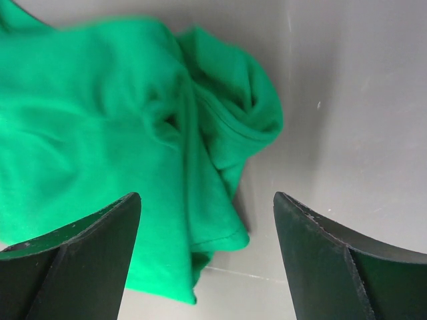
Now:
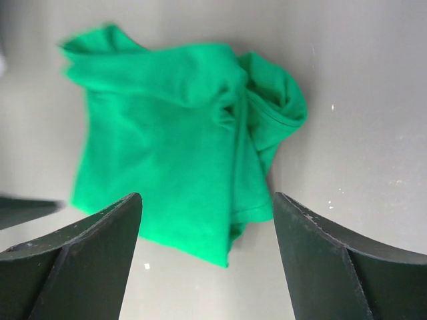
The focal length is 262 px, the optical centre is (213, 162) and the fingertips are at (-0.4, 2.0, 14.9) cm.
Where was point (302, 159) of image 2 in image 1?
[279, 175]
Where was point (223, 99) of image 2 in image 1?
[156, 110]
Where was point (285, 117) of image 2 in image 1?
[251, 127]
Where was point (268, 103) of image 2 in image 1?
[227, 105]
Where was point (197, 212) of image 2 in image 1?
[147, 251]
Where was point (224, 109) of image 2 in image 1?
[162, 121]
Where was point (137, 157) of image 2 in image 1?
[60, 183]
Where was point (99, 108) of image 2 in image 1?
out of view
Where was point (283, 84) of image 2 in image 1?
[247, 76]
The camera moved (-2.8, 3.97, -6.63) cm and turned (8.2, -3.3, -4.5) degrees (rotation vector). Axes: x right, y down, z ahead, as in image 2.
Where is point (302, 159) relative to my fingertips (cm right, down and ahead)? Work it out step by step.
In image 1: (279, 175)
Lens distortion: small
Without the rotation = (279, 175) rotated by (-8.2, 3.3, 4.5) degrees = (294, 220)
Disparity in y = 220 - 159 = 61 px
Pixels from centre = 220 - 162 = 58 px
Depth = (focal length * move down - pixels from centre * move ahead) / disparity = (262 * 3.97 - 58 * (-6.63)) / 61 = (1040.14 - (-384.54)) / 61 = 1424.68 / 61 = 23.4 cm
Right of the camera = (x - centre x) * depth / focal length = (302 - 213) * 23.4 / 262 = 7.9 cm
Down from the camera = (y - centre y) * depth / focal length = (159 - 162) * 23.4 / 262 = -0.3 cm
From the fingertips = (right, down, depth) - fingertips = (7.9, -0.3, 23.4) - (-0.4, 2.0, 14.9) = (8.3, -2.3, 8.5) cm
Between the fingers? no
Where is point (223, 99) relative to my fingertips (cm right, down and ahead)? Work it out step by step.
In image 1: (156, 110)
Lens distortion: small
Without the rotation = (156, 110) rotated by (-8.2, 3.3, 4.5) degrees = (175, 145)
Disparity in x = 175 - 223 = -48 px
Pixels from centre = 175 - 213 = -38 px
Depth = (focal length * move right - pixels from centre * move ahead) / disparity = (262 * (-2.8) - (-38) * (-6.63)) / (-48) = (-733.6 - 251.94) / (-48) = -985.54 / (-48) = 20.5 cm
Right of the camera = (x - centre x) * depth / focal length = (223 - 213) * 20.5 / 262 = 0.8 cm
Down from the camera = (y - centre y) * depth / focal length = (99 - 162) * 20.5 / 262 = -4.9 cm
From the fingertips = (right, down, depth) - fingertips = (0.8, -4.9, 20.5) - (-0.4, 2.0, 14.9) = (1.2, -6.9, 5.6) cm
Between the fingers? no
